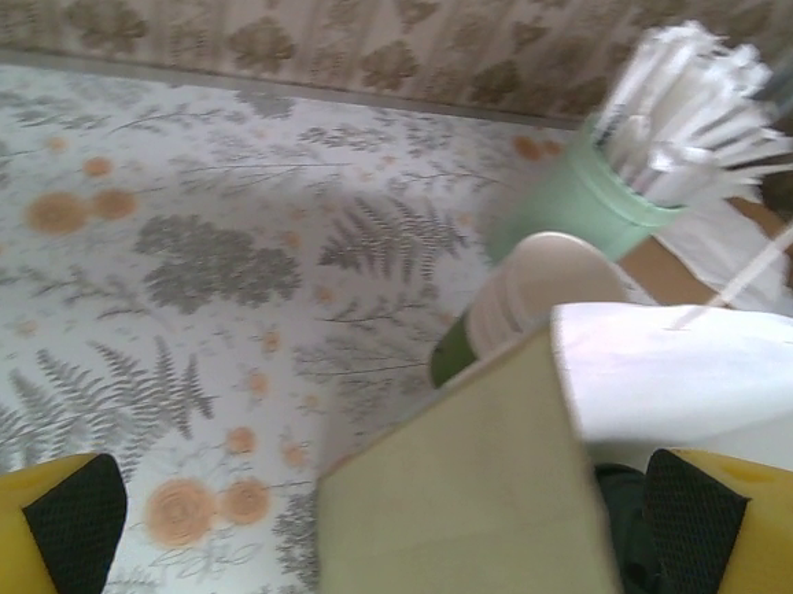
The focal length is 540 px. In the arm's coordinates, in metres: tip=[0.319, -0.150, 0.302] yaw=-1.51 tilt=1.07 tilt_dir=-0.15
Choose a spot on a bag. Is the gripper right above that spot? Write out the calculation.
Bag: pixel (697, 376)
Where the gripper would land: (216, 584)
Error right in the image: about 0.176 m
Error up in the image: about 0.069 m
Image right, in the arm's axes = (cos(yaw), sin(yaw)) = (cos(-1.51), sin(-1.51)) = (0.061, -0.998)
Image up, in the arm's axes = (-sin(yaw), cos(yaw)) = (0.998, 0.061)
Move = error right * image right + error up * image up = 0.176 * (0.061, -0.998) + 0.069 * (0.998, 0.061) = (0.080, -0.171) m
Target = tip + move = (0.319, -0.150) + (0.080, -0.171) = (0.399, -0.321) m
Distance to move = sqrt(0.080^2 + (-0.171)^2) = 0.189 m
Lined up (within 0.02 m)? 0.189 >= 0.02, so no
